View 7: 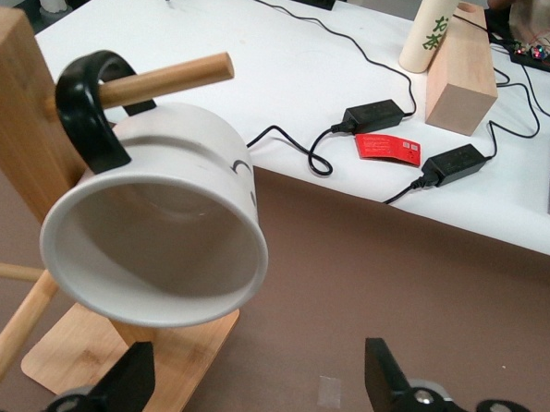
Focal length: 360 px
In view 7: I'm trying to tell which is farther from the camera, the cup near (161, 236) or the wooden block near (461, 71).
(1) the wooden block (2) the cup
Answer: 1
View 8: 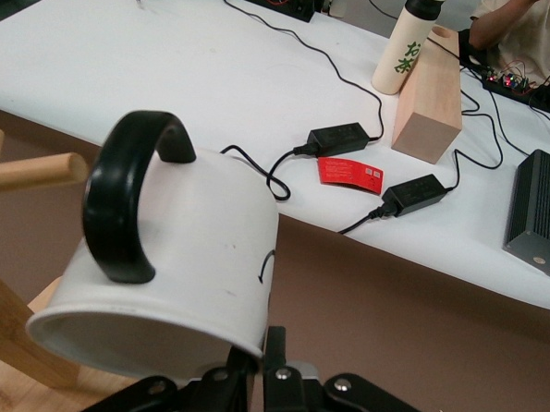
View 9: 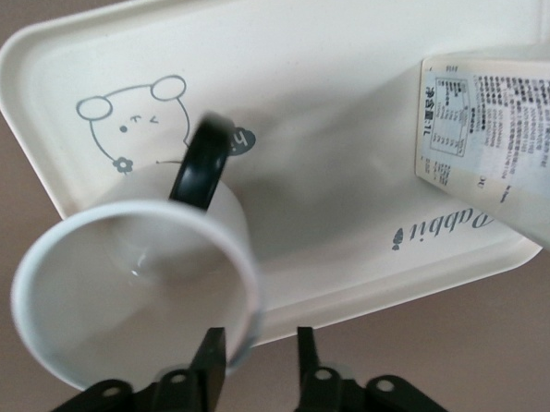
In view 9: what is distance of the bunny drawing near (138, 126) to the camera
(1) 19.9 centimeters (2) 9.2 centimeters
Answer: 1
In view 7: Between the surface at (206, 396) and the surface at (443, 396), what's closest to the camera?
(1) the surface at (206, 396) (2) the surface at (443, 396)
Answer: 2
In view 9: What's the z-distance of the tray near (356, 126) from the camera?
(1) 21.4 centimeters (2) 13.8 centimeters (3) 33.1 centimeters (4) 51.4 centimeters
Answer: 1
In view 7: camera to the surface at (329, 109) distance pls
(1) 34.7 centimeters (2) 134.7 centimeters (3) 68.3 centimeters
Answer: 3
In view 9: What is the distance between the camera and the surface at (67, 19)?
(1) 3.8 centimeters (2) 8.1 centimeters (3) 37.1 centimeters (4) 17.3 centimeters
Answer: 4
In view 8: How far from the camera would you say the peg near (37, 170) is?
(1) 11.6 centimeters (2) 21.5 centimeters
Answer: 1
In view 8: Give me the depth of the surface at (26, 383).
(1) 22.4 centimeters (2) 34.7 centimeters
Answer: 2
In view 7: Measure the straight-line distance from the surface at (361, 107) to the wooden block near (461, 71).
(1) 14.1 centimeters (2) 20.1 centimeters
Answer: 2
